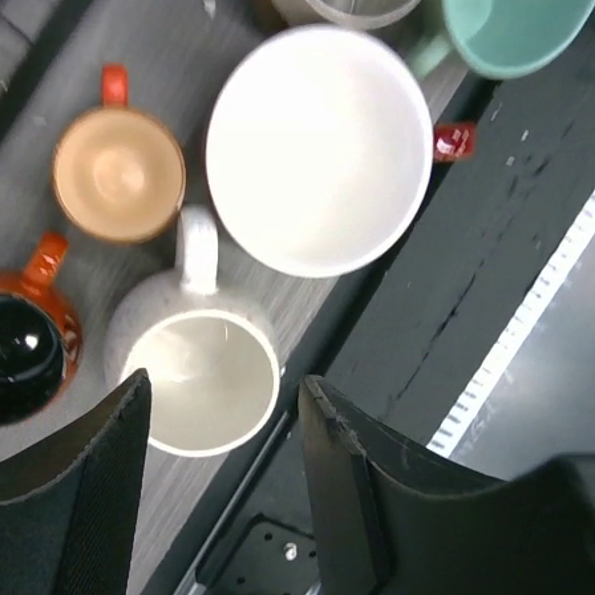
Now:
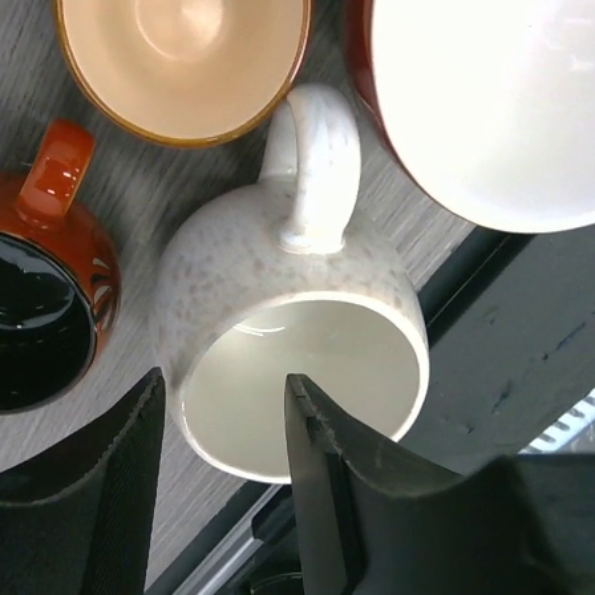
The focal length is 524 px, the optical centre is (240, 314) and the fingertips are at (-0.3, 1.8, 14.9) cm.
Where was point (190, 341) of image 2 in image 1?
[127, 347]
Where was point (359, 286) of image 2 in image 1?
[224, 307]
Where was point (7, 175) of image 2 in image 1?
[11, 270]
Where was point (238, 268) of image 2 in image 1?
[155, 305]
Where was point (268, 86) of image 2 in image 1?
[167, 208]
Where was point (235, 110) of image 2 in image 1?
[151, 222]
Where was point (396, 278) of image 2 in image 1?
[251, 307]
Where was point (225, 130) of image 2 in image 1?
[145, 232]
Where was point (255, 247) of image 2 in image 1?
[165, 293]
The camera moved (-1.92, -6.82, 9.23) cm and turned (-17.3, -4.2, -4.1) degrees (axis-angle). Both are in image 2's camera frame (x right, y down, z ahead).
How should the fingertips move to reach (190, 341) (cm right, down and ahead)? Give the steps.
In image 1: (127, 347)
Lens distortion: small
With the camera's turn undone = (127, 347) rotated by (17.3, 4.2, 4.1) degrees = (168, 180)
Shift in y = 180 - 341 = -161 px
Pixels from centre = 180 - 314 = -134 px
Depth = (focal length * move down - pixels from centre * move ahead) / shift = (524 * (-6.82) - (-134) * 9.23) / (-161) = (-3573.68 - (-1236.82)) / (-161) = -2336.86 / (-161) = 14.5 cm
Right of the camera = (x - centre x) * depth / focal length = (190 - 240) * 14.5 / 524 = -1.4 cm
Down from the camera = (y - centre y) * depth / focal length = (341 - 314) * 14.5 / 524 = 0.7 cm
Offset = (right, down, depth) - fingertips = (-1.4, 0.7, 14.5) - (-0.3, 1.8, 14.9) = (-1.1, -1.1, -0.4) cm
Is that point where the fingertips would close? maybe
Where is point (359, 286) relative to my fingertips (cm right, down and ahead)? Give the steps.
In image 1: (224, 307)
Lens distortion: small
With the camera's turn undone = (224, 307) rotated by (17.3, 4.2, 4.1) degrees = (269, 143)
Shift in y = 143 - 286 = -143 px
Pixels from centre = 143 - 314 = -171 px
Depth = (focal length * move down - pixels from centre * move ahead) / shift = (524 * (-6.82) - (-171) * 9.23) / (-143) = (-3573.68 - (-1578.33)) / (-143) = -1995.35 / (-143) = 14.0 cm
Right of the camera = (x - centre x) * depth / focal length = (359 - 240) * 14.0 / 524 = 3.2 cm
Down from the camera = (y - centre y) * depth / focal length = (286 - 314) * 14.0 / 524 = -0.7 cm
Offset = (right, down, depth) - fingertips = (3.2, -0.7, 14.0) - (-0.3, 1.8, 14.9) = (3.5, -2.5, -0.9) cm
Is that point where the fingertips would close? no
